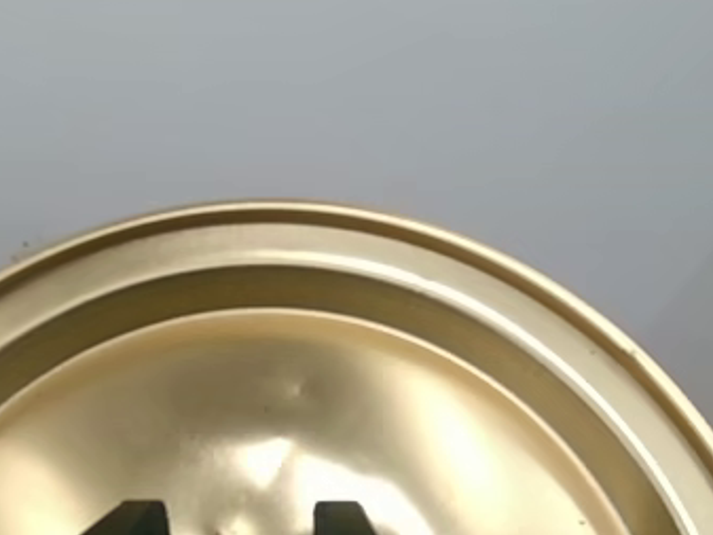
pixel 7,132 observed depth - 11.7 in
Euclidean distance the gold lid seen at 527,438 to pixel 7,132 - 9.1 in
the gold lid seen at 527,438 distance to camera - 5.7 in
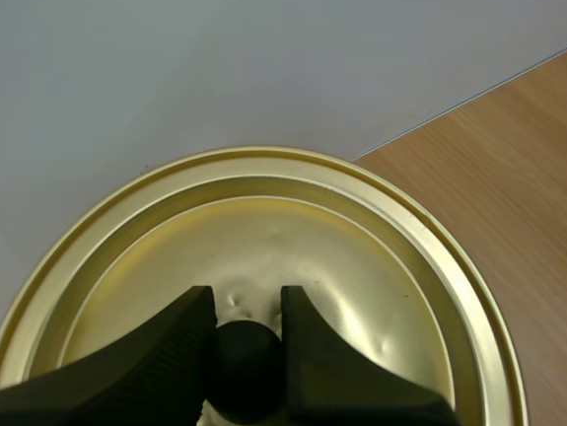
the black knob seen at 248,359 observed depth - 4.4 in
Euclidean distance pixel 215,14 to the black knob seen at 248,359 - 5.7 in
pixel 174,387 distance to camera - 3.6 in
